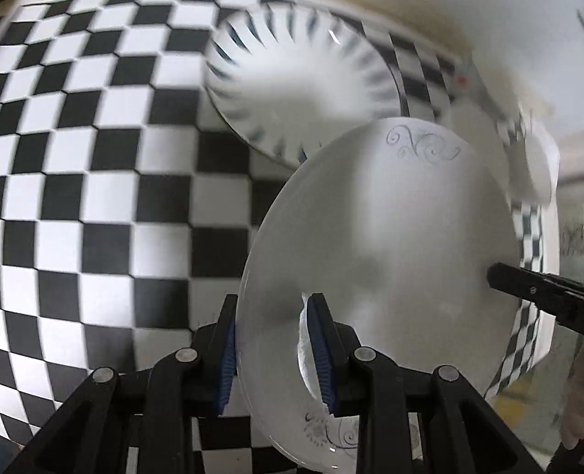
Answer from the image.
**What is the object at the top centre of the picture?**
A plate with a striped rim

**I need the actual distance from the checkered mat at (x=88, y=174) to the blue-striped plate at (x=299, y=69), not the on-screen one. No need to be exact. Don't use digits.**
two hundred one millimetres

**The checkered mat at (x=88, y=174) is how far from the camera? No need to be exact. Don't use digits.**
one hundred sixty-two millimetres

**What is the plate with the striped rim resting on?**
A black-and-white checkered surface

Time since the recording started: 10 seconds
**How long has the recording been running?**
10 seconds

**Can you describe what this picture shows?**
Black gripper fingers are around a large pale oval dish with a swirl design, above a black-and-white checkered surface where a striped-rim plate also sits.

